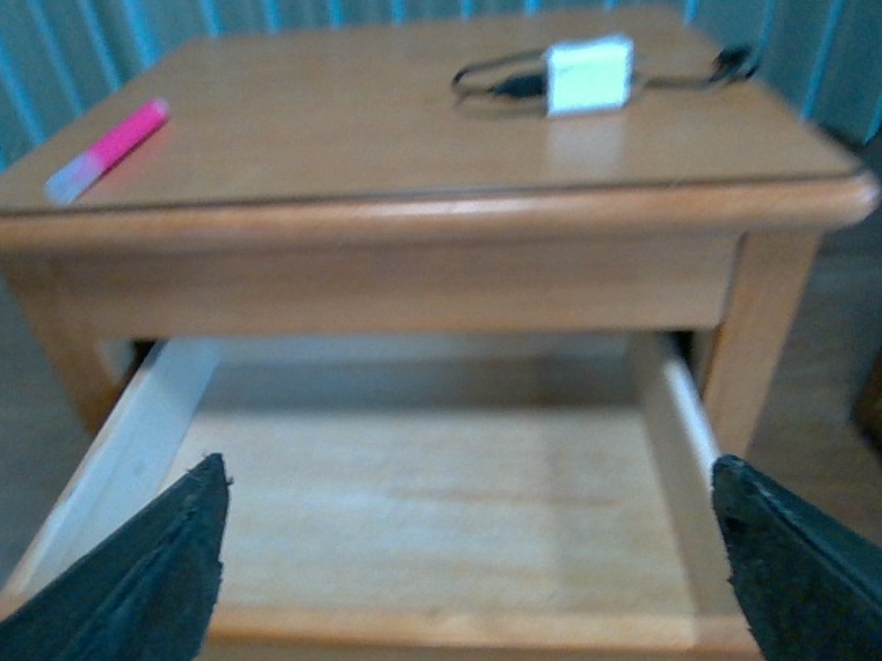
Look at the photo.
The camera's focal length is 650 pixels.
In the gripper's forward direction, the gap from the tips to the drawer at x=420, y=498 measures 9.1 in.
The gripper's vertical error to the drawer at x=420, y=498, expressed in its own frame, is 9.3 in down.
